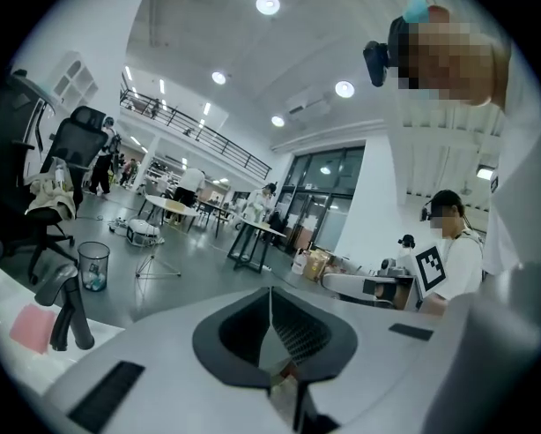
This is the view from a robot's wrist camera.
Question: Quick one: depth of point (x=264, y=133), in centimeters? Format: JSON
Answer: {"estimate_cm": 595.7}

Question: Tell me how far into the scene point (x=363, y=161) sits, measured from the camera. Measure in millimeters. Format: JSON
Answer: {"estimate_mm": 3297}

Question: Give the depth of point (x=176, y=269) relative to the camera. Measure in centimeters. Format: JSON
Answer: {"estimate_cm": 122.1}

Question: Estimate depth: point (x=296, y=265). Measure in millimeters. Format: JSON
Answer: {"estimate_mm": 2970}

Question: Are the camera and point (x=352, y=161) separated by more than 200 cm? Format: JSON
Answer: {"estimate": true}

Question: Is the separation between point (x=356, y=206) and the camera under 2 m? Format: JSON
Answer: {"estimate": false}

